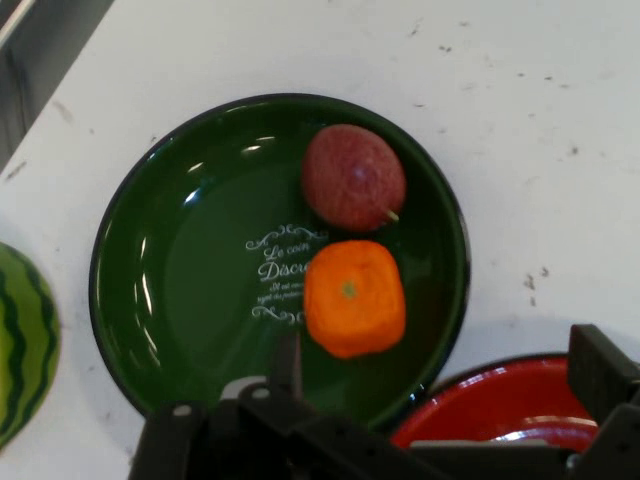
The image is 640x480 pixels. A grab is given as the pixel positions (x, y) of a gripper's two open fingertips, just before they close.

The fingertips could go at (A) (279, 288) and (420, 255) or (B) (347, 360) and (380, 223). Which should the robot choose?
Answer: A

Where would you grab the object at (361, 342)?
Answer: [[290, 312], [420, 295]]

